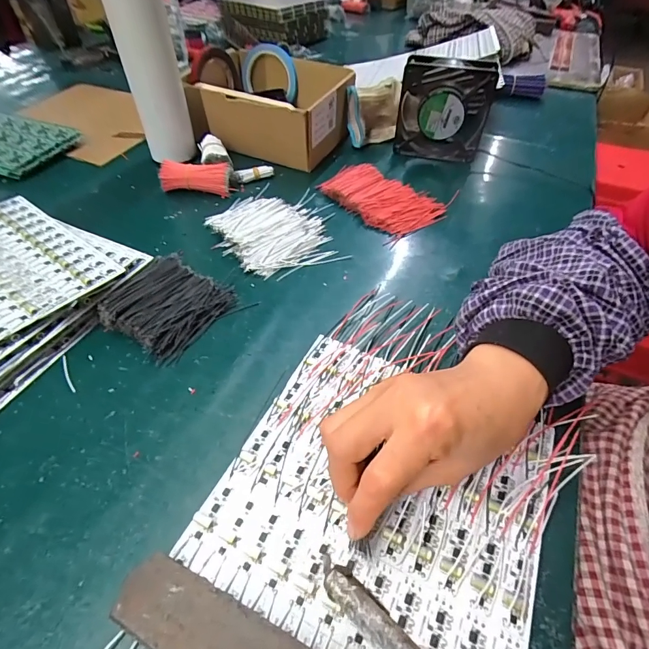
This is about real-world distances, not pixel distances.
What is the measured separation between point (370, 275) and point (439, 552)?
0.842 feet

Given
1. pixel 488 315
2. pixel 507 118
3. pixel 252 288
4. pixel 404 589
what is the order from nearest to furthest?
pixel 404 589
pixel 488 315
pixel 252 288
pixel 507 118

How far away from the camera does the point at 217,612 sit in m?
0.195

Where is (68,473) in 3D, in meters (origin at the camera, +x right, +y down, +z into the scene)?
(-0.174, 0.101, 0.263)

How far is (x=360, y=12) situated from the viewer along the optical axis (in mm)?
1390

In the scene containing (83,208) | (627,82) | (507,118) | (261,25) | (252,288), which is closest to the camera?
(252,288)

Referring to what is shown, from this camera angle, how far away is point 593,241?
0.304 meters

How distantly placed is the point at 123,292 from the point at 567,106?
32.56 inches

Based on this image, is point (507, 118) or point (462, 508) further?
point (507, 118)

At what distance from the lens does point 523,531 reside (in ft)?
0.788

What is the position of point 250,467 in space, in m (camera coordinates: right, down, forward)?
(-0.051, 0.097, 0.264)

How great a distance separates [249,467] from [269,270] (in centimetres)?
21.0

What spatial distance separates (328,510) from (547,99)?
84.3cm

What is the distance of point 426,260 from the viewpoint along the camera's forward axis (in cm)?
41.7

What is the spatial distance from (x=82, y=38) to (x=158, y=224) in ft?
2.994

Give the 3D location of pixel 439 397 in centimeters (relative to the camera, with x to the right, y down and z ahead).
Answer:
(6.0, 3.8, 20.4)

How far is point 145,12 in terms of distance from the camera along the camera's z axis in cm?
45.3

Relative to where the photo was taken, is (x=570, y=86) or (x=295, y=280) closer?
(x=295, y=280)

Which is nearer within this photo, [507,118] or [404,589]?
[404,589]

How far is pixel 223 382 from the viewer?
31.5cm

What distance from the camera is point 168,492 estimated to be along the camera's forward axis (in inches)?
10.06

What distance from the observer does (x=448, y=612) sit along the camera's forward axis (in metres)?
0.214

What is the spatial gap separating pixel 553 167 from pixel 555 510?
49.7cm
